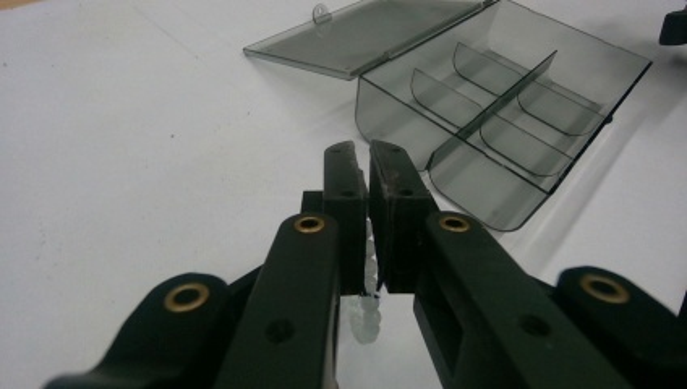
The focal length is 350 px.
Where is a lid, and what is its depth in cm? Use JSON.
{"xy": [342, 44], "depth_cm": 30.8}
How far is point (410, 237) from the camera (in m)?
0.084
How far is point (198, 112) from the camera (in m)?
0.238
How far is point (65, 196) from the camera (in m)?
0.188
